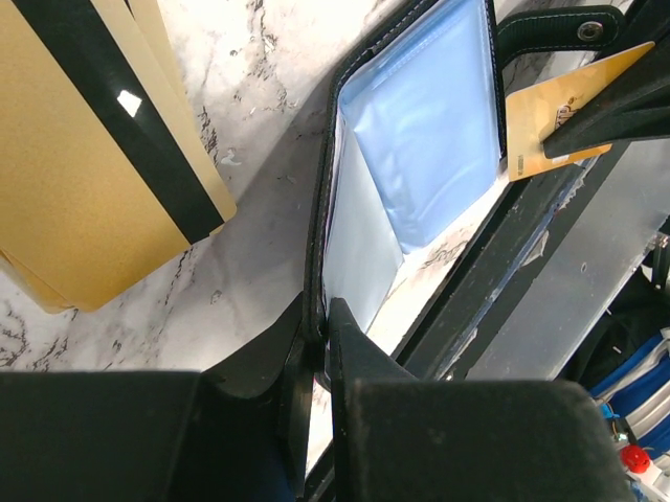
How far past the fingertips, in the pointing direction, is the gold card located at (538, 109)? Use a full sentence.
Along the tool axis, the gold card located at (538, 109) sits beyond the tool tip by 0.084 m.
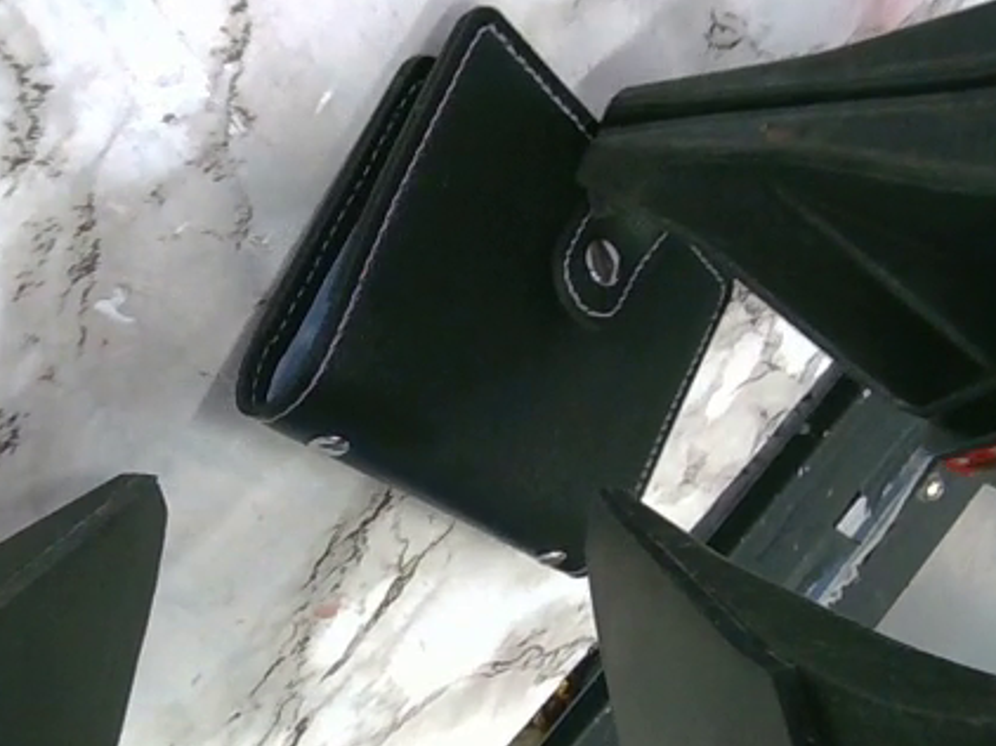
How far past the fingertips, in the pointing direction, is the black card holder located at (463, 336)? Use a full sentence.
Along the tool axis, the black card holder located at (463, 336) sits beyond the tool tip by 0.037 m.
